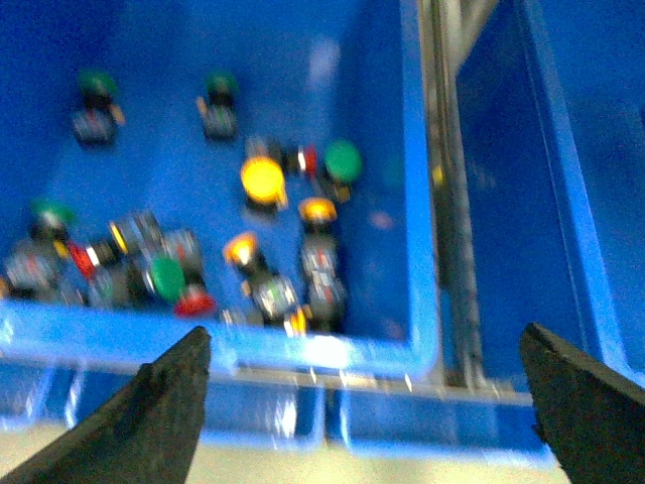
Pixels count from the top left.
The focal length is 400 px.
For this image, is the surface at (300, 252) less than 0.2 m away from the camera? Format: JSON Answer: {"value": false}
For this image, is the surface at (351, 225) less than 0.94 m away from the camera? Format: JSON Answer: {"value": true}
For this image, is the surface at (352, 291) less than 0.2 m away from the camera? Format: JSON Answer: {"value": false}
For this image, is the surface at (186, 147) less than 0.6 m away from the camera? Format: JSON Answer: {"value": true}
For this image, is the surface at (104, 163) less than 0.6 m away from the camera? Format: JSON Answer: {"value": true}
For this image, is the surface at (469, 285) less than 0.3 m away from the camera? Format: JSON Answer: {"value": false}
